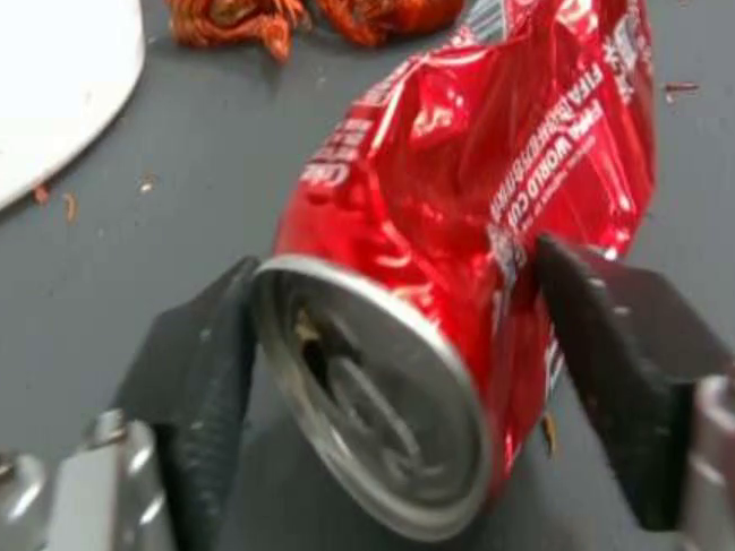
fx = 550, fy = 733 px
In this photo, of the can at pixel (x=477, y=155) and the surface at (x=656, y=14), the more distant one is the surface at (x=656, y=14).
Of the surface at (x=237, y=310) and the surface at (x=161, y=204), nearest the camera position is the surface at (x=237, y=310).
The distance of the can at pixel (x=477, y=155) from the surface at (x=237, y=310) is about 2.2 inches.
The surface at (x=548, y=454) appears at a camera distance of 4.8 inches.
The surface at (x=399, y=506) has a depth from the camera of 4.2 inches.
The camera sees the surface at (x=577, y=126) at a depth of 5.6 inches.
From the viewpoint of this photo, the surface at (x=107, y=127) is 8.9 inches away.
